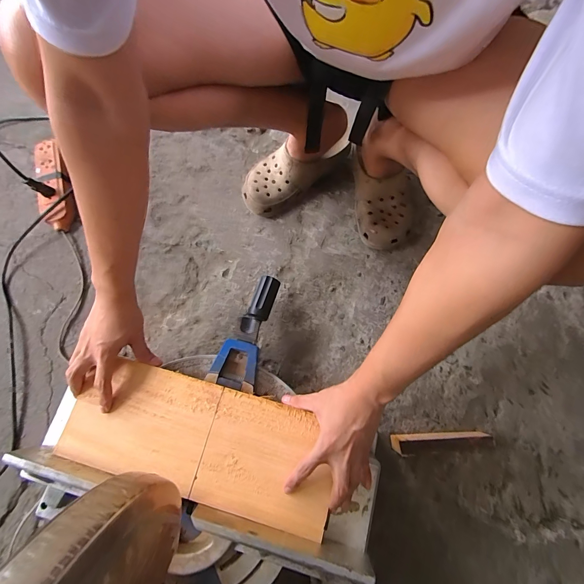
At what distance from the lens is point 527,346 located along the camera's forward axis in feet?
1.818

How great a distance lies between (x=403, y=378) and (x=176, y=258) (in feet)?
1.589

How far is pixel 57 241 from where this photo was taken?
0.636m

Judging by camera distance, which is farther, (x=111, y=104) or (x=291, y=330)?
(x=291, y=330)

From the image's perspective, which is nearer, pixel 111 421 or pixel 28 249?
pixel 111 421

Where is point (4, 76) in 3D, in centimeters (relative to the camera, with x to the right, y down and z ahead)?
(-71.3, -53.5, 78.4)

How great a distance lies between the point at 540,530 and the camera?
19.10 inches

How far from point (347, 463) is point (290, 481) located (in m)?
0.078

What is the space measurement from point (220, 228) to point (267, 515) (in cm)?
49.5

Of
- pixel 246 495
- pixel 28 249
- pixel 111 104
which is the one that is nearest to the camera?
pixel 111 104

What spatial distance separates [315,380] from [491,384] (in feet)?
0.979

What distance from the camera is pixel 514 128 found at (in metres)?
0.185

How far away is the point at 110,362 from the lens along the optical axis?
17.10 inches

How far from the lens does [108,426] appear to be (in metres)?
0.445

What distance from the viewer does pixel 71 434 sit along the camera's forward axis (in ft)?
1.446

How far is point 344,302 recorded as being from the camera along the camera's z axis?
0.589m

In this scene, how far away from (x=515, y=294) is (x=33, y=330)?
732mm

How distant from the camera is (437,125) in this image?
343mm

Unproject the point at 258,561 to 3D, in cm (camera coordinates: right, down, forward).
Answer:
(-4.3, 34.8, 40.8)

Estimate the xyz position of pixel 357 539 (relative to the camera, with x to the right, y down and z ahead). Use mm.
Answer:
(83, 317, 405)

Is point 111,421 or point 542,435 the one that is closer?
point 111,421

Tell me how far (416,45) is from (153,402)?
1.637 feet

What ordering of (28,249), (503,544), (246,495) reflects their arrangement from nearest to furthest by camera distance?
(246,495) < (503,544) < (28,249)
